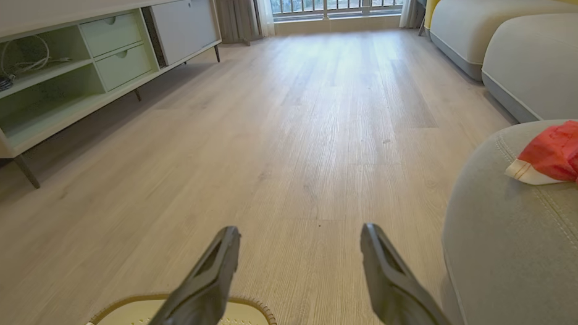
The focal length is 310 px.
[request] How much farther off is the surface at <326, 49> than the surface at <318, 249>?
[reply] Looks like 210.0cm.
[request] What depth does the camera see the surface at <396, 107> at?
[reply] Estimated at 151.4cm.
[request] i need the depth for the surface at <493, 266>
[reply] Its depth is about 35.6cm.
[request] If I'm looking through this camera, how far away is the surface at <13, 243>?
[reply] 90.6cm from the camera.
